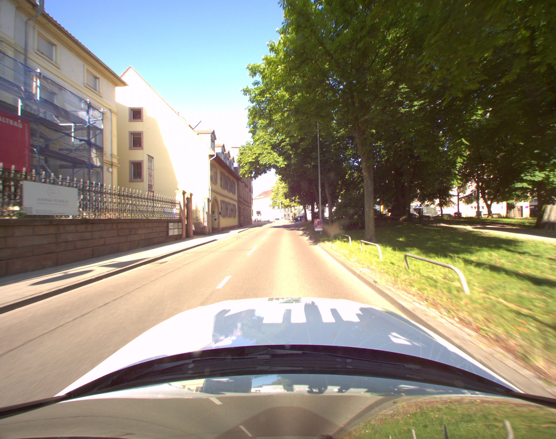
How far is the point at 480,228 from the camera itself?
42.0 feet

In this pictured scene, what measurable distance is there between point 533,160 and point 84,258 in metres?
20.3

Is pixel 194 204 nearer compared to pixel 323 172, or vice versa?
pixel 323 172

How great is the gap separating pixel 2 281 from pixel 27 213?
1988 millimetres

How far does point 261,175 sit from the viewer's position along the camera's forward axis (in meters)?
20.1

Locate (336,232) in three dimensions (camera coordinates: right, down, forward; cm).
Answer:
(425, 107, 1631)

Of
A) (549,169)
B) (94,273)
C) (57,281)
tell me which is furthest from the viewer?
(549,169)

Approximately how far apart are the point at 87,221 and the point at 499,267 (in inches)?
496

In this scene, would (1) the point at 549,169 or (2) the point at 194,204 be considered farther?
(2) the point at 194,204

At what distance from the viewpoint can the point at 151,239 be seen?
1143 cm

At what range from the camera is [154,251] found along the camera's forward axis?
9.59 m

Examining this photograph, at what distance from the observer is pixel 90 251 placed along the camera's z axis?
25.6ft

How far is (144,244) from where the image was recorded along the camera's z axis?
10.8 meters

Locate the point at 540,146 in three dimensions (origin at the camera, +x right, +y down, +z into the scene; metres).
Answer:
(12.47, -3.43, 10.06)

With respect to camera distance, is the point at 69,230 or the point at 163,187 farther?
the point at 163,187

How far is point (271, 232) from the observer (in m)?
21.2

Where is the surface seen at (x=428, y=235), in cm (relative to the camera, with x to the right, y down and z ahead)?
(713, 83, 1010)

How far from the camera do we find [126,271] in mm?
6631

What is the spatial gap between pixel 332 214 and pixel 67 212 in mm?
15788

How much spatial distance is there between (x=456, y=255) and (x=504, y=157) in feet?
78.2

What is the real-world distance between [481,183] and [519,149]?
19389mm

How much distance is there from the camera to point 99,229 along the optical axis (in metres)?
8.24

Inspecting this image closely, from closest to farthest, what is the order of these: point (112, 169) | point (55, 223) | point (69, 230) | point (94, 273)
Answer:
point (94, 273), point (55, 223), point (69, 230), point (112, 169)
